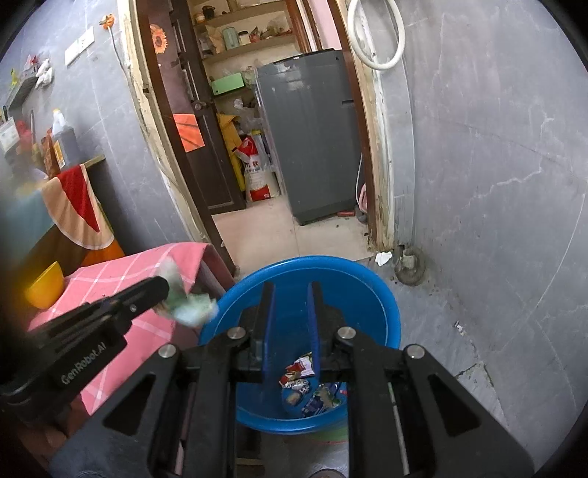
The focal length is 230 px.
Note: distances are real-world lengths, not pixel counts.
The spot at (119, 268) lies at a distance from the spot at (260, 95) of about 85.7 cm.
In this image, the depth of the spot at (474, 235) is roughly 43.6 cm.
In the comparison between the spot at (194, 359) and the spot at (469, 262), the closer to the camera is the spot at (194, 359).
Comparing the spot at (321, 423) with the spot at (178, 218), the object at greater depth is the spot at (178, 218).
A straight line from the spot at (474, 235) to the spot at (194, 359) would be 62.9 cm long.
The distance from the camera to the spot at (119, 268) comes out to 33.3 cm.
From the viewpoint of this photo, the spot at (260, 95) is 83.8 cm away.
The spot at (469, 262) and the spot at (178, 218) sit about 93.8 cm from each other.
